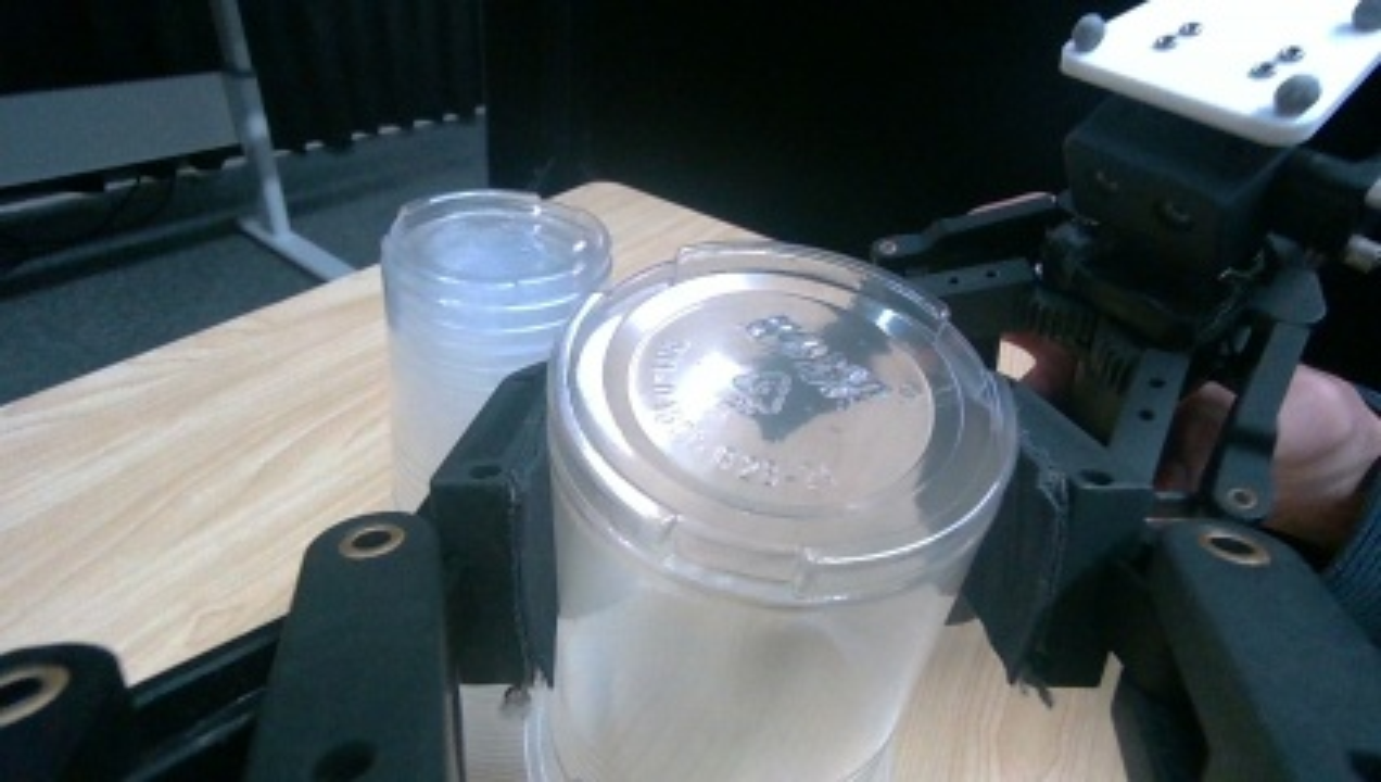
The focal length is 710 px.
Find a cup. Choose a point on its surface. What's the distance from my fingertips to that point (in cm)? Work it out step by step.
Where the fingertips would meet: at (750, 438), depth ≈ 11.4 cm
Cup: at (783, 431), depth ≈ 8.0 cm
Ahead = object depth - fingertip depth = 8.0 - 11.4 = -3.4 cm
Right of the fingertips ≈ 0.1 cm
Down from the fingertips ≈ -0.3 cm
Straight-line distance = √(ahead² + right² + down²) = √((-3.4)² + 0.1² + (-0.3)²) = 3.4 cm
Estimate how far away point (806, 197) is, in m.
1.185
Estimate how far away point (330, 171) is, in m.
2.034
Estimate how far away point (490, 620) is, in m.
0.078
